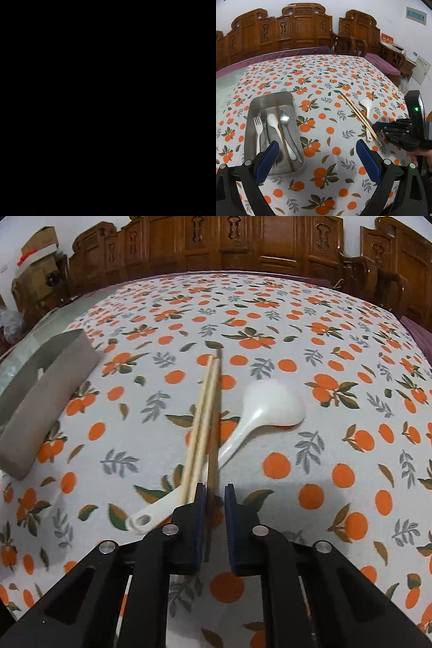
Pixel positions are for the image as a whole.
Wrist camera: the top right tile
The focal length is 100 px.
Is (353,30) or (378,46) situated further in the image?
(378,46)

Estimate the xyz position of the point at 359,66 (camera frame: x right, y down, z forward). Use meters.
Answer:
(0.216, -0.250, 0.560)

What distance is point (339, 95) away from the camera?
0.35m

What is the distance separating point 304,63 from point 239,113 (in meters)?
0.41

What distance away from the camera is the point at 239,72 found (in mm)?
447

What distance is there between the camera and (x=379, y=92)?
0.41 m

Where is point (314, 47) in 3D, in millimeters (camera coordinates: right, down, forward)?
(-103, -753, 1101)

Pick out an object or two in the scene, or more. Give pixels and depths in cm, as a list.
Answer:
- single dark brown chopstick (282,132): 22.3 cm
- dark grey utensil (264,126): 24.0 cm
- white plastic spoon (274,126): 23.0 cm
- rectangular stainless-steel tray (284,98): 27.6 cm
- shiny steel spoon (286,124): 25.0 cm

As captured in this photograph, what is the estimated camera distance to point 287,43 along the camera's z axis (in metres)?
0.99

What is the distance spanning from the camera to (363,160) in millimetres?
91

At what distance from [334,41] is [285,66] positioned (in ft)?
2.77

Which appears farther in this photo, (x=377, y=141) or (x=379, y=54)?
(x=379, y=54)

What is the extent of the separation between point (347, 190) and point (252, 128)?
0.876 feet

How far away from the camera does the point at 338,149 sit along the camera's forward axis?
22.7cm

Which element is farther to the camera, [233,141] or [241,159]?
[233,141]

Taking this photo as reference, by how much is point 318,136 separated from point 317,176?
9.8 cm

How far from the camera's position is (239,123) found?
235 mm

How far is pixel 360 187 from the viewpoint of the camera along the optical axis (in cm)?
16.4
